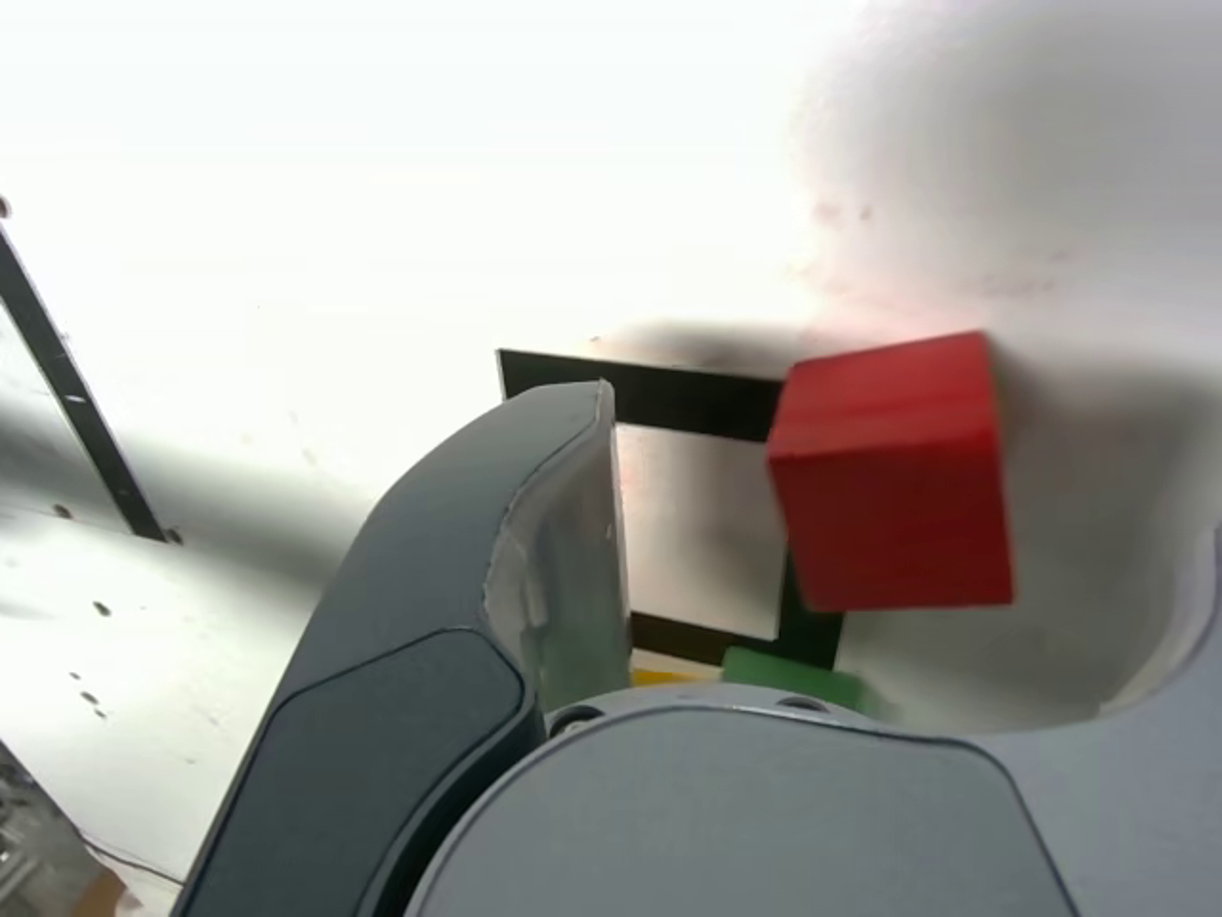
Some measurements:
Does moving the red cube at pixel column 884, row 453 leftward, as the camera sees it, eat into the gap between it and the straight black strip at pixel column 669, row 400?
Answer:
yes
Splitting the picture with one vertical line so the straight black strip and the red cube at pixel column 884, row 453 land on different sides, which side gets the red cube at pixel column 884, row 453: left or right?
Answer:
right
